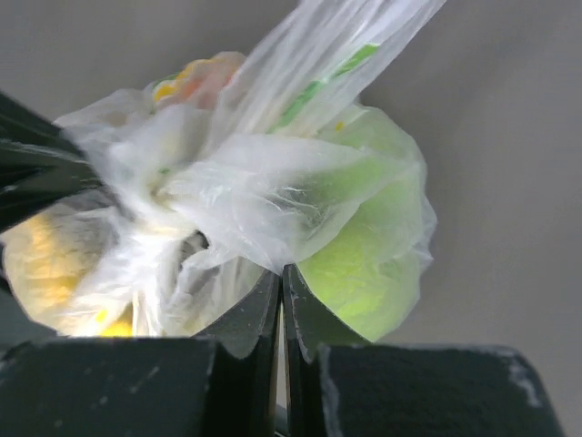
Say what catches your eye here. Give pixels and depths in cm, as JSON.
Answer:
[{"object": "apple", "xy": [364, 264], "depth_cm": 20.7}]

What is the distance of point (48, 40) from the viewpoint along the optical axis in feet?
0.93

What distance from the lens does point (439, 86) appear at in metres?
0.25

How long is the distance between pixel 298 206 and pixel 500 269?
0.19 m

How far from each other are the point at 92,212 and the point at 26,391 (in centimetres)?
19.5

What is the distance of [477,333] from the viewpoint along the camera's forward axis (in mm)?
279

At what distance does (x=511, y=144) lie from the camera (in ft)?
0.83

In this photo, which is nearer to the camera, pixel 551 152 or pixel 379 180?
pixel 379 180

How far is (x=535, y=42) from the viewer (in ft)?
0.79

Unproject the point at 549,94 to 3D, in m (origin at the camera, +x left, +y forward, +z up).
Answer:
(-0.180, 0.245, 0.088)

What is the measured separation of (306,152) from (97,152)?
0.337ft

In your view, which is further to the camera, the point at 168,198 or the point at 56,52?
the point at 56,52

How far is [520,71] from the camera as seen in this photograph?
0.803ft

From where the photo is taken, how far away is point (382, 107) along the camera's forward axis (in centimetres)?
26.0

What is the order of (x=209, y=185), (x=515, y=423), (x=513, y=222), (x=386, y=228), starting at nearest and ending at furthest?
(x=515, y=423) → (x=209, y=185) → (x=386, y=228) → (x=513, y=222)

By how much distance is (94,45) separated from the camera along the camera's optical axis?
279mm

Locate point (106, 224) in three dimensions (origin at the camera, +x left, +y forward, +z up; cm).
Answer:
(10.5, 20.1, -0.2)

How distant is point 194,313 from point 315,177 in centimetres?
10.1
